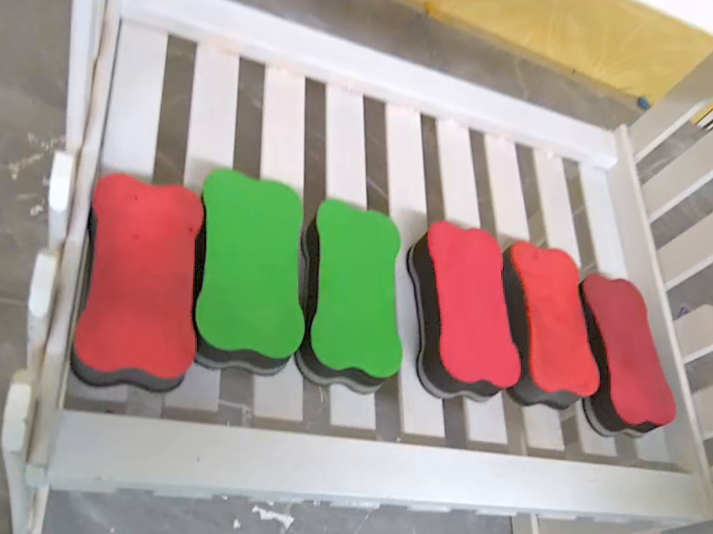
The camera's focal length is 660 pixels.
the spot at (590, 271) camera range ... 354 mm
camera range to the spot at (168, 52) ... 300 mm
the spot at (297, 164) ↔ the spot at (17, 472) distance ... 165 mm
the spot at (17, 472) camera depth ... 187 mm
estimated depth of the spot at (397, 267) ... 291 mm
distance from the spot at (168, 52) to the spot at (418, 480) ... 203 mm
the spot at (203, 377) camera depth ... 232 mm
